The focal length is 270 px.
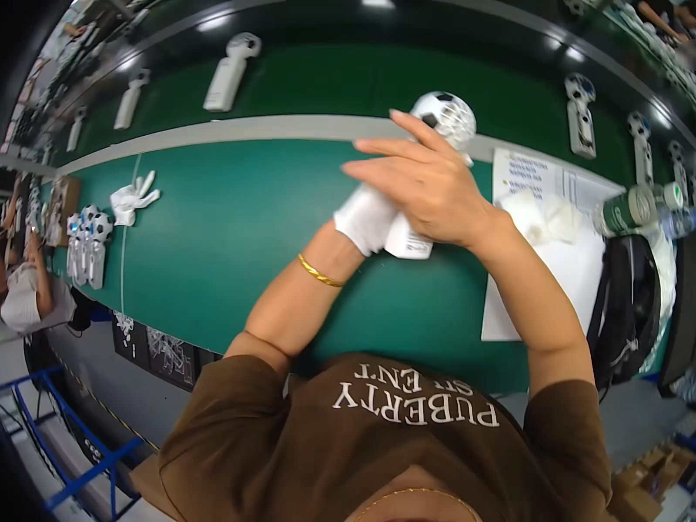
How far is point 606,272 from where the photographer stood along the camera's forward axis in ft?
0.96

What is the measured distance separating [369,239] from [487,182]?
204 millimetres

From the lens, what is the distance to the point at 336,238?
0.27 meters

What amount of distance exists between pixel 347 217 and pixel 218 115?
0.35 meters

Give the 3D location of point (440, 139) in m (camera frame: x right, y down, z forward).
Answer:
(0.078, -0.106, 0.204)

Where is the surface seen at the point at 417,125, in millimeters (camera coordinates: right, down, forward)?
(57, -117, 202)

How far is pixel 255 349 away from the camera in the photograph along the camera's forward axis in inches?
10.17

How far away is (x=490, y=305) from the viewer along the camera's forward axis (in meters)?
0.33

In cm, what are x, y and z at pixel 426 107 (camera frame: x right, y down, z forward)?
(6.8, -14.1, 20.7)

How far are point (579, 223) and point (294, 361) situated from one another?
493 millimetres

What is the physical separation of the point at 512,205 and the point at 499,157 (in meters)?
0.08

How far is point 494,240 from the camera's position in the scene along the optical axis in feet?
0.72

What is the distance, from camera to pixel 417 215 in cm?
20.6

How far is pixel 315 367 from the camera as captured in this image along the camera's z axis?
0.36 metres

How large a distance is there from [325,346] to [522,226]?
12.63 inches

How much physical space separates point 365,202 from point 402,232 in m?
0.05

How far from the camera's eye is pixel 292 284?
0.28 m

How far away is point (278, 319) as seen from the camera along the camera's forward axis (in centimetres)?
28.1
